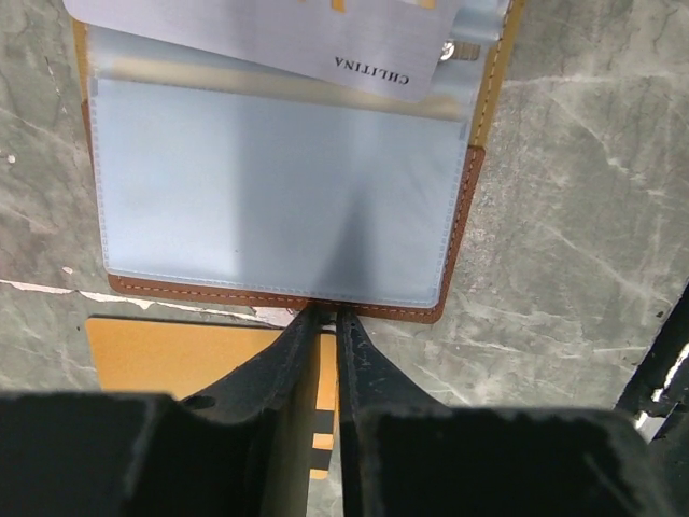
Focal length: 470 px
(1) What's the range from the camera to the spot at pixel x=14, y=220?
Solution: 13.9 centimetres or so.
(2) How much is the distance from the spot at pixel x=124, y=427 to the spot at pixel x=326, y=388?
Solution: roughly 13.9 centimetres
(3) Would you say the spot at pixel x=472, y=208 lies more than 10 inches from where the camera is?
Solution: no
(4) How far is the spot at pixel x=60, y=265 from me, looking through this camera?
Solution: Around 14.7 centimetres.
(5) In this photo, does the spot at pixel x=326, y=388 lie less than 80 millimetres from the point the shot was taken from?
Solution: no
